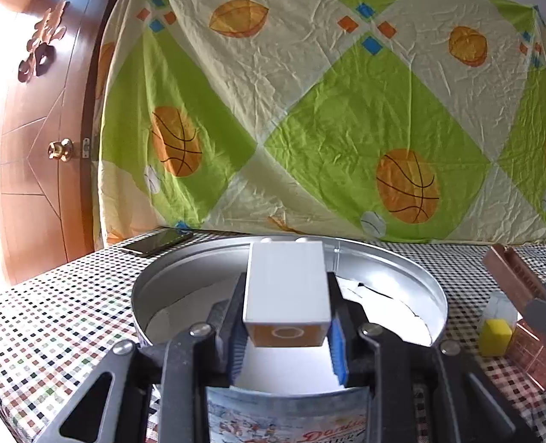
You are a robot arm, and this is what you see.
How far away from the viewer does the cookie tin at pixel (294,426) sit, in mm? It's 93 millimeters away.
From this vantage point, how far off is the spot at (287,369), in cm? Estimated at 18.1 centimeters.
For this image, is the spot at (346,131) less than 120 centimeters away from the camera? Yes
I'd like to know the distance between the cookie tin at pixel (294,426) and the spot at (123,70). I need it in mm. About 740 millimeters apart.
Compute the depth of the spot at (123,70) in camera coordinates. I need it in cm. 50.3 centimeters or so.
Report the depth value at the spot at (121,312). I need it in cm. Depth: 24.2 centimeters.
